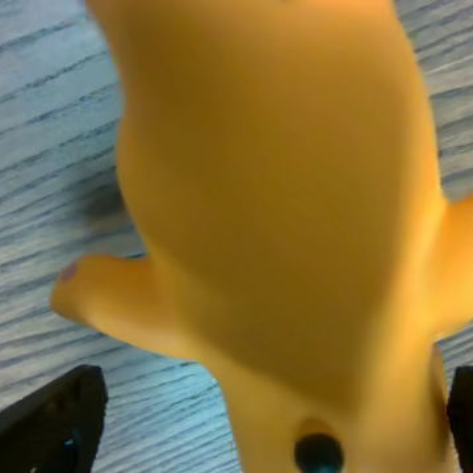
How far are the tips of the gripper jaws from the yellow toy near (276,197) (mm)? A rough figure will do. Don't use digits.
forty-four millimetres

